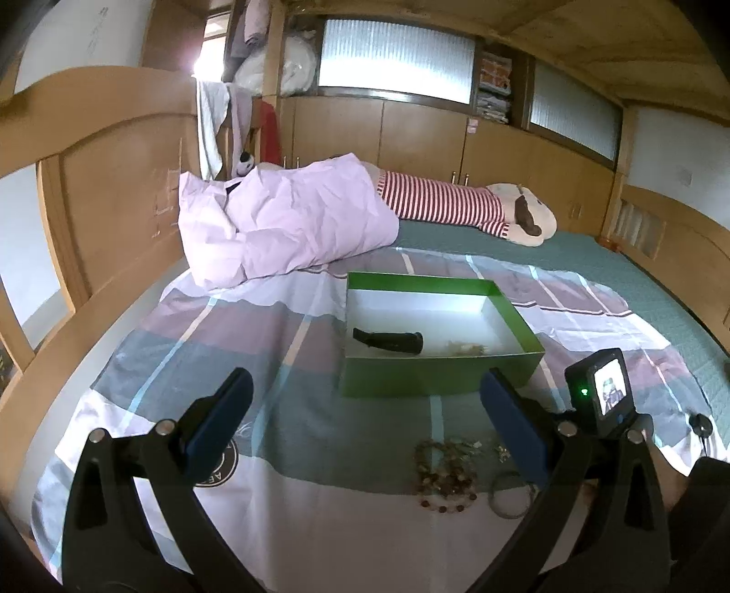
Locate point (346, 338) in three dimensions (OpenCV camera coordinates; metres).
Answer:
(-0.028, 0.074, 0.424)

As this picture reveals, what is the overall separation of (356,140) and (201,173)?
72.9cm

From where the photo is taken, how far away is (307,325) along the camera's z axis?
17.66 inches

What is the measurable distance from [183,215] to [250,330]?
0.301 m

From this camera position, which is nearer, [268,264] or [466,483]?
[466,483]

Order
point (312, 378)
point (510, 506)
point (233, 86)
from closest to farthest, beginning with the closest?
point (510, 506), point (312, 378), point (233, 86)

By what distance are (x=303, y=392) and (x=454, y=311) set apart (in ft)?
1.037

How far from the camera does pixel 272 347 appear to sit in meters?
0.384

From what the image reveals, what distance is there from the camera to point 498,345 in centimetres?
43.2

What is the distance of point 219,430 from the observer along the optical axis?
7.7 cm

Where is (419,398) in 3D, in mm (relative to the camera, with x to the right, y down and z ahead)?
(70, 142, 341)

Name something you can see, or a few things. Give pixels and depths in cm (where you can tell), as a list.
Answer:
- wooden headboard [91,192]
- pink quilt [283,224]: 57.4 cm
- striped plush toy [456,203]: 99.7 cm
- black case [388,341]: 40.6 cm
- metal ring [507,499]
- green box [437,372]: 31.9 cm

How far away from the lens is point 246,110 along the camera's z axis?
0.684 m

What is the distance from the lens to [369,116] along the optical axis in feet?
3.407

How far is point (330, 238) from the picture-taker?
607mm

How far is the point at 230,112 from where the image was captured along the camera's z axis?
2.031ft

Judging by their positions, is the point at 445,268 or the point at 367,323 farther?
the point at 445,268

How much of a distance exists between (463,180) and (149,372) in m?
1.322
